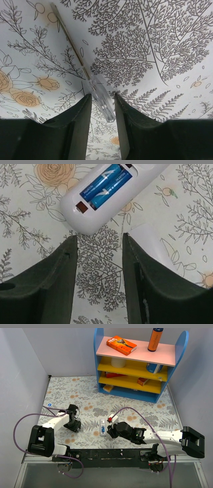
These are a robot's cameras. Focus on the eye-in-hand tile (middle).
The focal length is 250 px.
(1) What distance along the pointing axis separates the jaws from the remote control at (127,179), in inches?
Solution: Approximately 3.1 in
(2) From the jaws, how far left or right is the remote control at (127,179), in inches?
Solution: 0.9 in to the right
